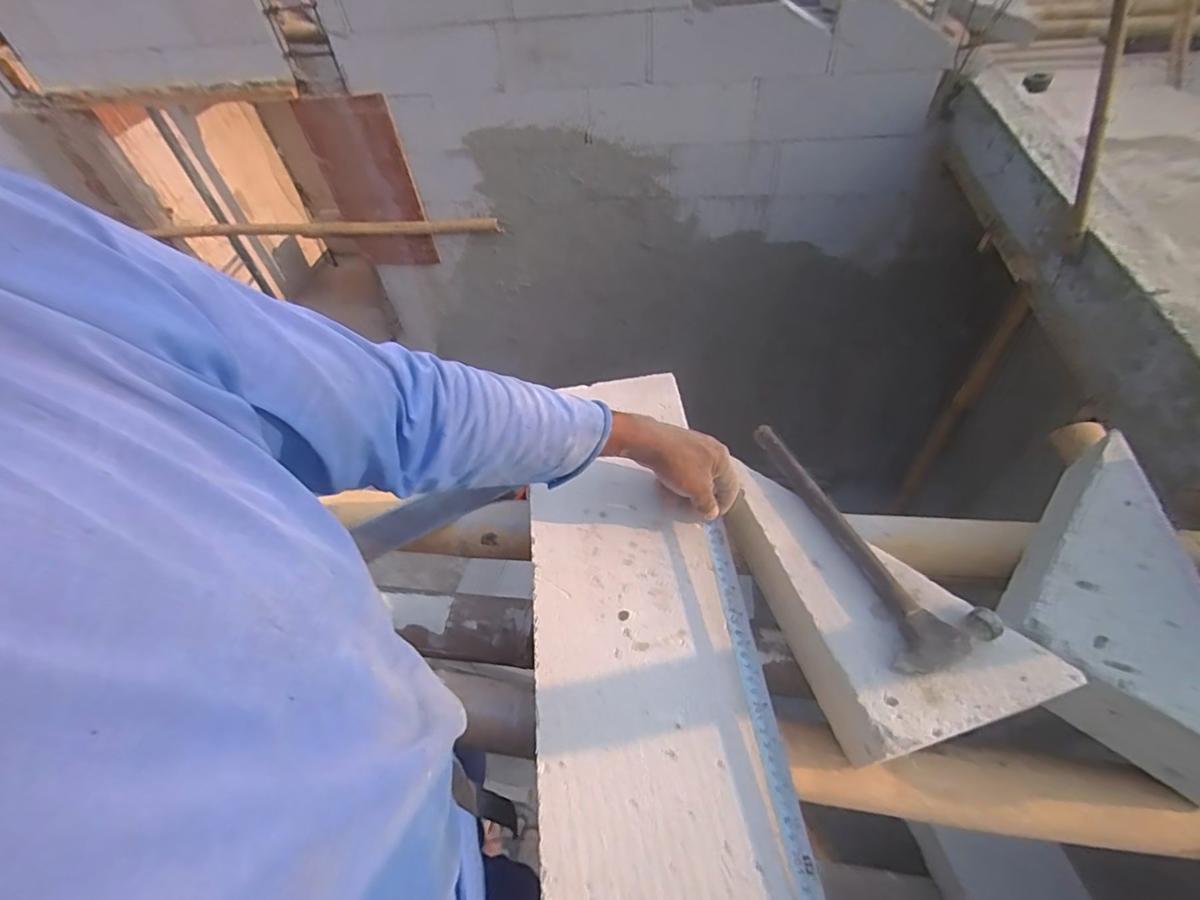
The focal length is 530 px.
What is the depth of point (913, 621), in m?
0.522
